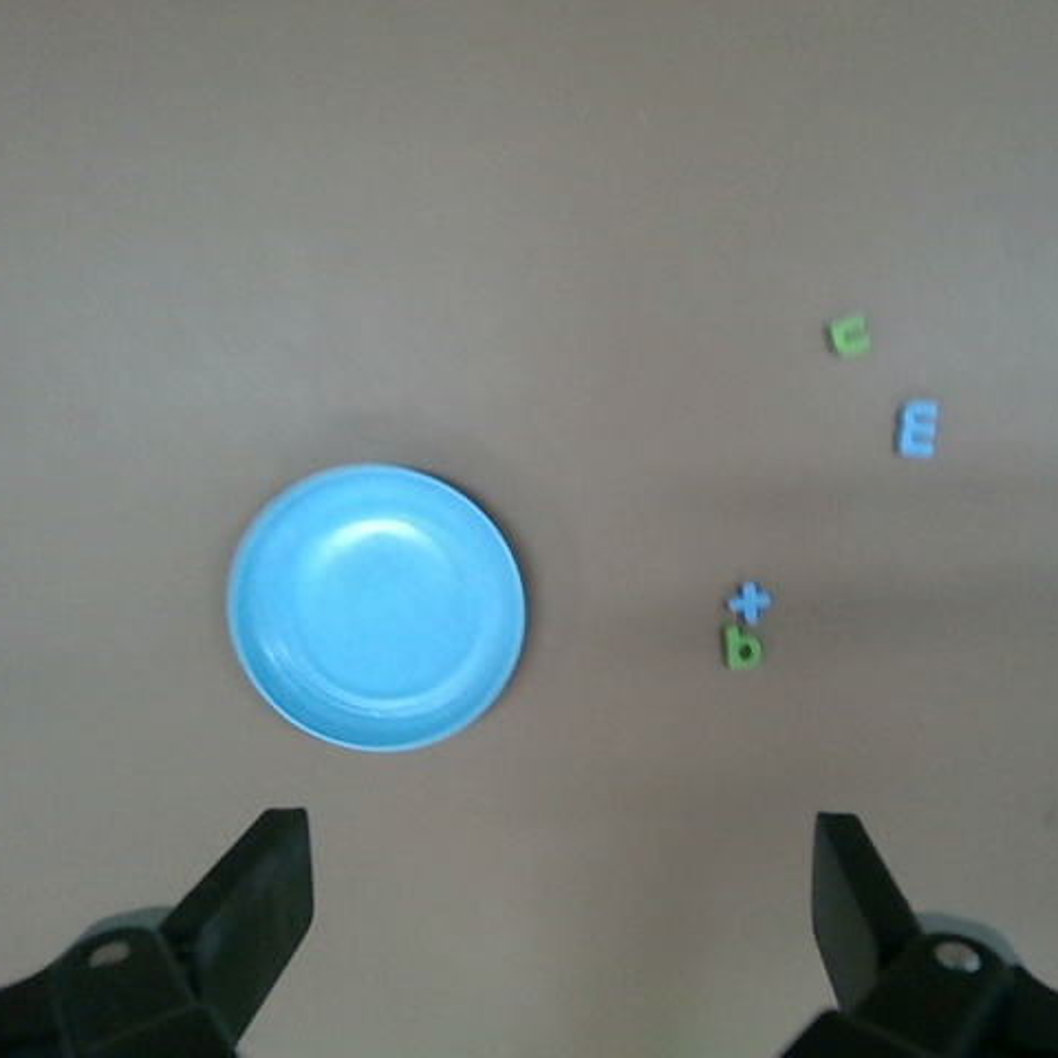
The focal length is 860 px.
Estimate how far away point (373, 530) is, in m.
0.595
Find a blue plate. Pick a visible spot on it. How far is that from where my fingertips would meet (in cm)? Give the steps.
Where the fingertips would meet: at (561, 861), depth ≈ 16.4 cm
Blue plate: at (375, 594), depth ≈ 60.2 cm
Ahead = object depth - fingertip depth = 60.2 - 16.4 = 43.8 cm
Right of the fingertips ≈ -15.8 cm
Down from the fingertips ≈ -2.3 cm
Distance = sqrt(ahead^2 + right^2 + down^2) = sqrt(43.8^2 + (-15.8)^2 + (-2.3)^2) = 46.6 cm
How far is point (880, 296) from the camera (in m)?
0.600
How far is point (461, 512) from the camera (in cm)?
58.5
